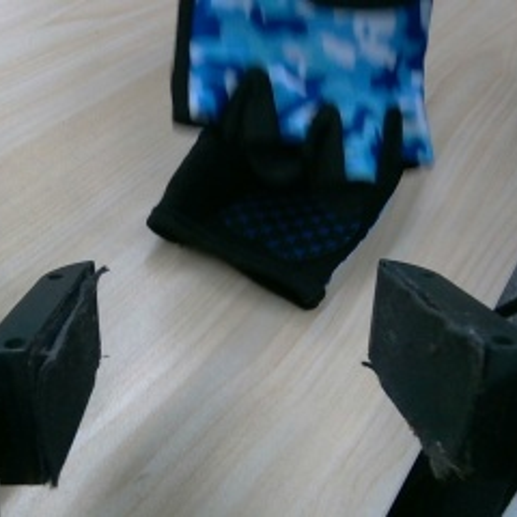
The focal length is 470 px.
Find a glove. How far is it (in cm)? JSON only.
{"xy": [261, 203], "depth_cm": 18.1}
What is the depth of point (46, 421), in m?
0.068
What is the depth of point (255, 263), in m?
0.161
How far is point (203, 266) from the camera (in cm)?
17.5
